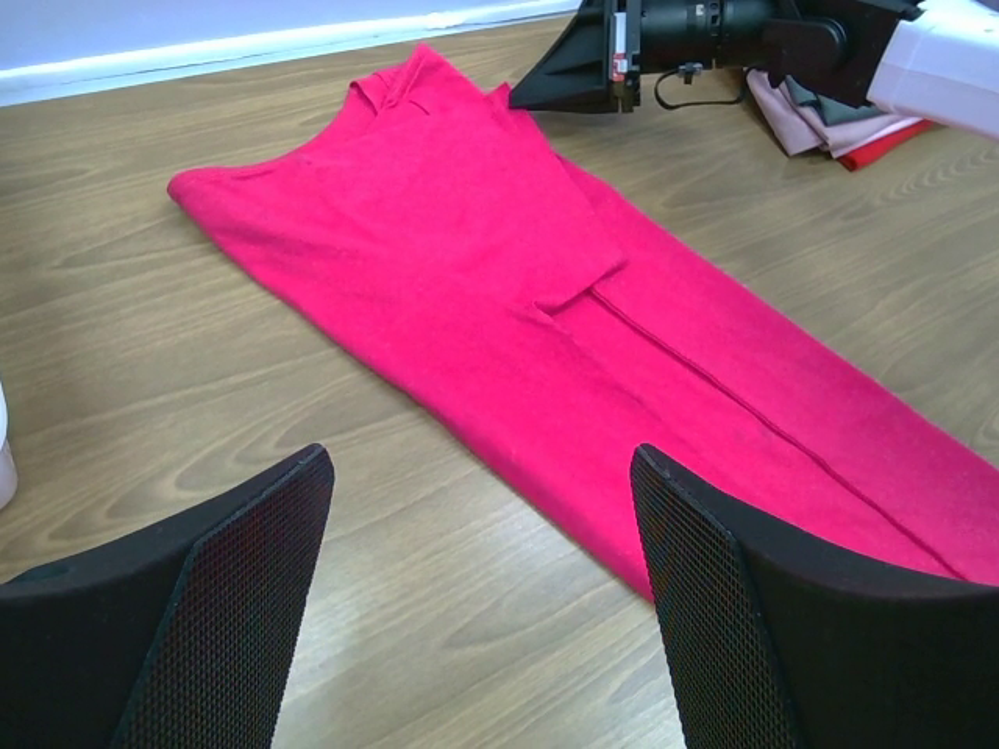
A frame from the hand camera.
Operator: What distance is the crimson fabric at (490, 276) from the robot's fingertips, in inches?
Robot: around 11.6 in
